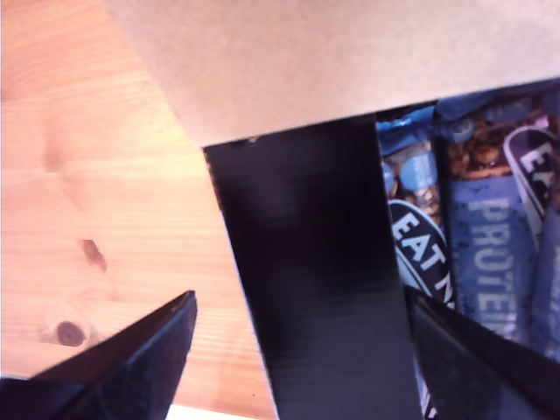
### Tell me the distance from the viewpoint to the point at (17, 284).
About 12.0 inches from the camera.

### How far back from the lens is the point at (359, 78)?
The point at (359, 78) sits about 3.7 inches away.

### Looking at this photo, would you say the point at (339, 106) is nearer to the camera than the point at (131, 100)?
yep

### I want to know how far the point at (274, 106) is from the camera.
Approximately 4.1 inches.

